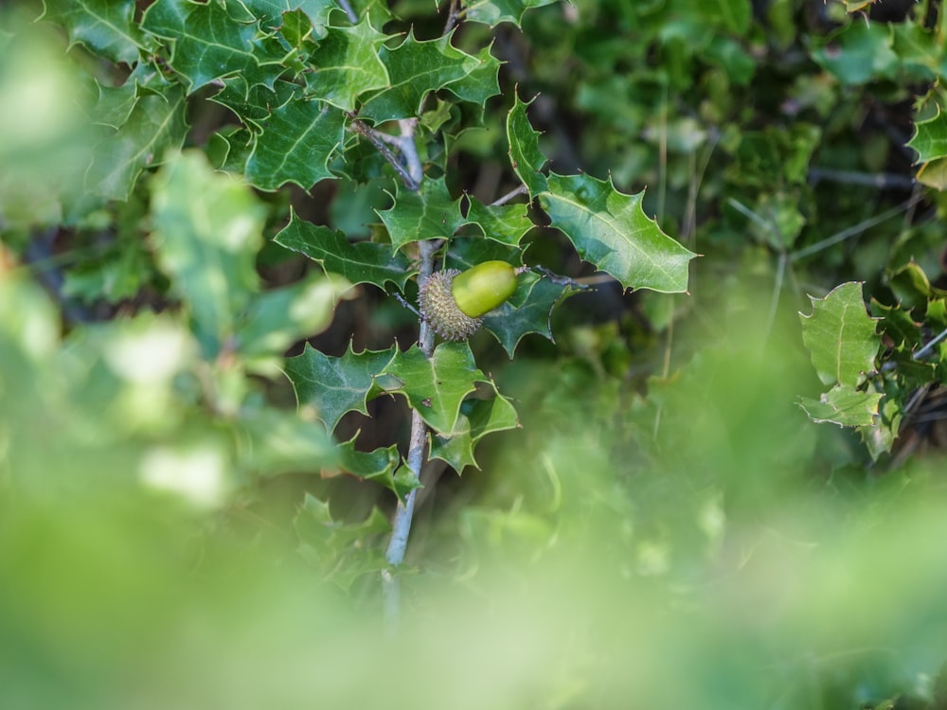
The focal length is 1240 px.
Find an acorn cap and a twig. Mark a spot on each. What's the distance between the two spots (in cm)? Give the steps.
Acorn cap: at (445, 308), depth ≈ 32.3 cm
Twig: at (413, 464), depth ≈ 32.0 cm
Difference in the image plane ≈ 4.1 cm
Depth difference = 32.3 - 32.0 = 0.3 cm
Straight-line distance = sqrt(difference in the image plane^2 + depth difference^2) = sqrt(4.1^2 + 0.3^2) = 4.1 cm
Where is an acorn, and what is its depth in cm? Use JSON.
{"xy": [465, 297], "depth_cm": 31.9}
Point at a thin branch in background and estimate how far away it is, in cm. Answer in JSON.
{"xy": [855, 229], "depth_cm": 44.1}
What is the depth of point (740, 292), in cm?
43.6
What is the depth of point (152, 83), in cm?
32.7
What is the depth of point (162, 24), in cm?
30.4
